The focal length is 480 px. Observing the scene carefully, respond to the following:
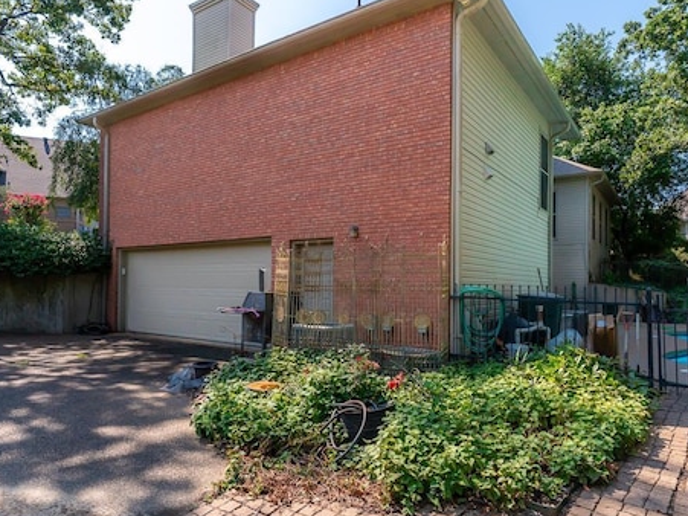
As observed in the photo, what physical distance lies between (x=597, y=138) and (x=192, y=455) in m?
22.0

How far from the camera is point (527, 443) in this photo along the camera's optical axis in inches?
138

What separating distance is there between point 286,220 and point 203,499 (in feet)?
19.3

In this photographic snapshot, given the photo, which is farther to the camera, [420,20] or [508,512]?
[420,20]

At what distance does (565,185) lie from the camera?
1632cm

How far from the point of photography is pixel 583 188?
16.0 meters

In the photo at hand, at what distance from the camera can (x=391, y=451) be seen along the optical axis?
330 centimetres

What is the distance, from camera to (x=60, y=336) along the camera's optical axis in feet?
37.2

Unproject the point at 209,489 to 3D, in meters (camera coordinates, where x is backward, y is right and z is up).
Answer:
(-3.36, -0.96, -1.66)

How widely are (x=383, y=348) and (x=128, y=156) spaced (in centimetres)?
861

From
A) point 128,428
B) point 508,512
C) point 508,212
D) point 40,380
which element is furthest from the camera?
point 508,212

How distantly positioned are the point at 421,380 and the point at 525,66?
666 cm

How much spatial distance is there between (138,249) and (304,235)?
18.5ft

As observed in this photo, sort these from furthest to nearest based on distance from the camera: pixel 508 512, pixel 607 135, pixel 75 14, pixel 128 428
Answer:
pixel 607 135, pixel 75 14, pixel 128 428, pixel 508 512

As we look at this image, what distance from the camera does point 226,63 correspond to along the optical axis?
9.34 metres

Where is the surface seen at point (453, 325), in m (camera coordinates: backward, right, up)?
(-6.76, 1.57, -0.98)

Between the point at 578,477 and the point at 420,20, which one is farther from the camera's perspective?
the point at 420,20

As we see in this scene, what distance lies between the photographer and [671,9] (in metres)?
16.5

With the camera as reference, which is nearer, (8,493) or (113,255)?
(8,493)

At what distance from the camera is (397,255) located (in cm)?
715

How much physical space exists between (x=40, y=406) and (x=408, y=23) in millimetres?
7128

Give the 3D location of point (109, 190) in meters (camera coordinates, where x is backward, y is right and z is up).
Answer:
(-12.36, -6.06, 1.74)

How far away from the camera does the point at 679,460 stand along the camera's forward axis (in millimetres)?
3717
